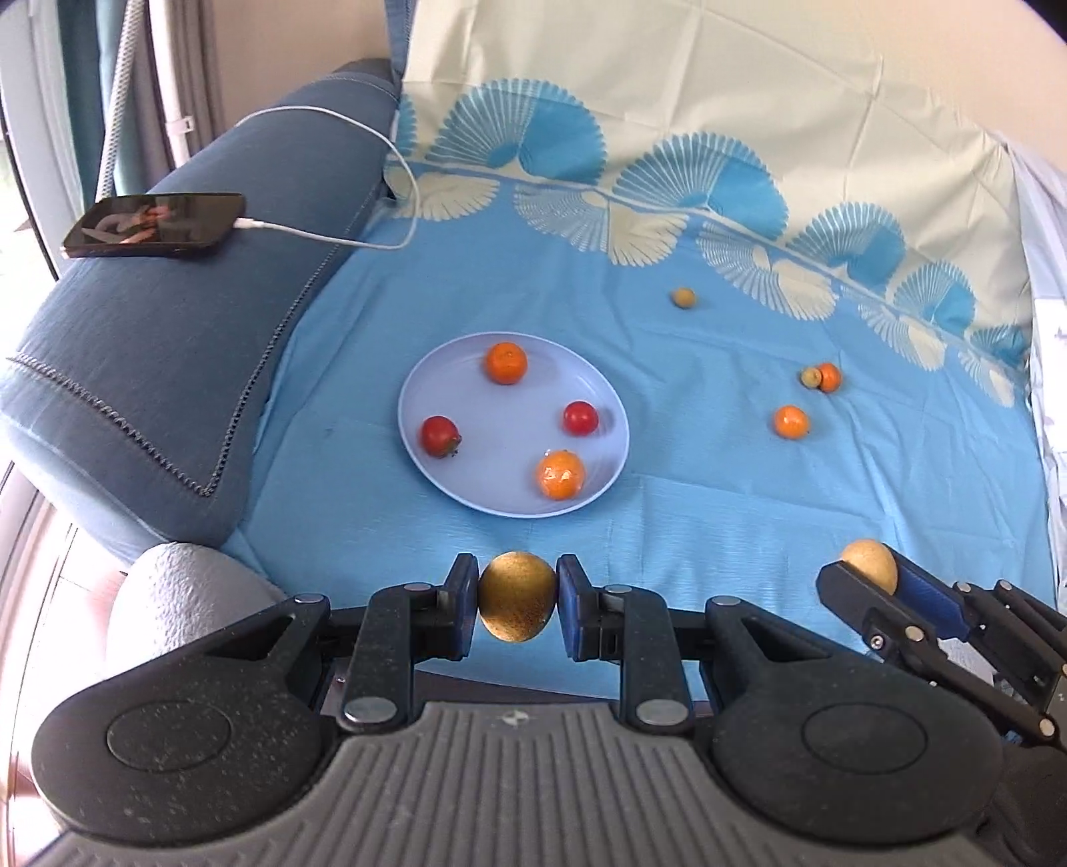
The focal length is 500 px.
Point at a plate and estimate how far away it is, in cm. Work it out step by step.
Location: (509, 425)
Opposite edges: (398, 417), (628, 432)
Apparent span = √((628 − 398)² + (432 − 417)²) = 230 px
Actual span ≈ 19.5 cm
Distance from the camera = focal length × actual span / apparent span = 500 × 19.5 / 230 = 42.4 cm
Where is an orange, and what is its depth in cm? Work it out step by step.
Location: (561, 471)
Opposite edges: (549, 452), (571, 496)
Apparent span = √((571 − 549)² + (496 − 452)²) = 49 px
Actual span ≈ 3.8 cm
Distance from the camera = focal length × actual span / apparent span = 500 × 3.8 / 49 = 38.8 cm
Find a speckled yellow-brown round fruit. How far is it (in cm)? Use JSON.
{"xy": [517, 588], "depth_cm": 12.7}
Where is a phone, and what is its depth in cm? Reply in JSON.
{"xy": [175, 224], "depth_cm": 28.2}
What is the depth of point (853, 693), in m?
0.055
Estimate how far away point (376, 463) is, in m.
0.384
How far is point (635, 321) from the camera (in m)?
0.545
